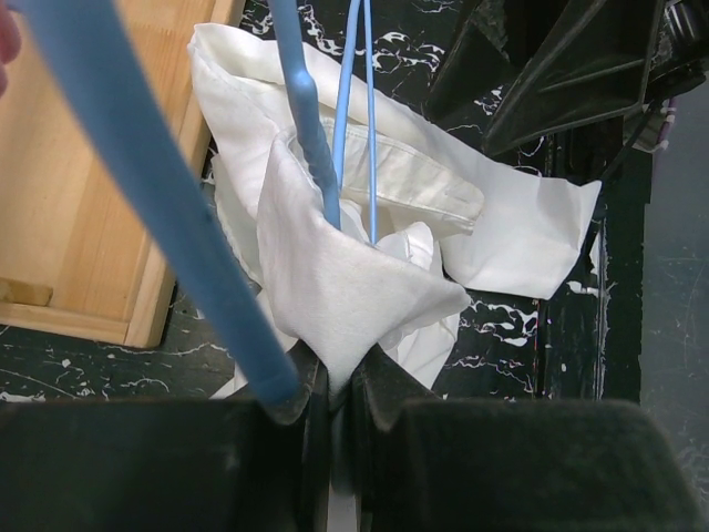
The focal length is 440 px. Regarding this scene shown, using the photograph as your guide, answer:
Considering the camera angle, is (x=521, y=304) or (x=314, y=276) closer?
(x=314, y=276)

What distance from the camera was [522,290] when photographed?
44.7cm

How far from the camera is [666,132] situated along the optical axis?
53.2 cm

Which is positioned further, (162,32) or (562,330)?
(562,330)

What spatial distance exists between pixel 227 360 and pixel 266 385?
0.339 metres

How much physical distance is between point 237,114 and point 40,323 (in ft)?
0.707

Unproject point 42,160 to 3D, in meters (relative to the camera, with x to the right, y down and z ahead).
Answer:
(-0.269, -0.096, 0.381)

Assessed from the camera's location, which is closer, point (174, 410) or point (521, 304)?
point (174, 410)

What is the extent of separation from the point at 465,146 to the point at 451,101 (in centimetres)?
17.6

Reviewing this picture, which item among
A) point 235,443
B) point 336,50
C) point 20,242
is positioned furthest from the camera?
point 336,50

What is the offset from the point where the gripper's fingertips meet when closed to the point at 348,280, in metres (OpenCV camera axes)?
(0.002, -0.016, -0.051)

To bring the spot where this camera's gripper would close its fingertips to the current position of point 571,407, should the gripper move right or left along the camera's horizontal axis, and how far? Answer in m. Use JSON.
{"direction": "right", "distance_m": 0.019}

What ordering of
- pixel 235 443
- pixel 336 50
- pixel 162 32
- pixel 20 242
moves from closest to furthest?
pixel 235 443 < pixel 20 242 < pixel 162 32 < pixel 336 50

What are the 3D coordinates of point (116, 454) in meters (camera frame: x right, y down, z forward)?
(-0.017, 0.013, 0.031)

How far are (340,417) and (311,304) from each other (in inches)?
1.04

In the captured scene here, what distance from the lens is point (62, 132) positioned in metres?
0.387

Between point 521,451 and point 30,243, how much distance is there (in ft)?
1.456

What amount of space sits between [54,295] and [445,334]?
1.141ft

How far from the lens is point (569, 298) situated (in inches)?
18.66

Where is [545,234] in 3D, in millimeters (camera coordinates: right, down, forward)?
(206, -36, 448)

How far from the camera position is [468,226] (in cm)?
31.6

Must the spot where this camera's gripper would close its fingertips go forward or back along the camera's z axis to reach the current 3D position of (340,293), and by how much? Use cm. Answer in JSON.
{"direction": "back", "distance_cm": 5.1}

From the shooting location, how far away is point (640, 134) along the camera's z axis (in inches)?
20.54

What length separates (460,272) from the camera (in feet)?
1.430

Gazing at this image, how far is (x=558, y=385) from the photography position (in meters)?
0.458

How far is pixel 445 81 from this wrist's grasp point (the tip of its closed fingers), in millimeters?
175

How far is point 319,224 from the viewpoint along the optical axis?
99 millimetres
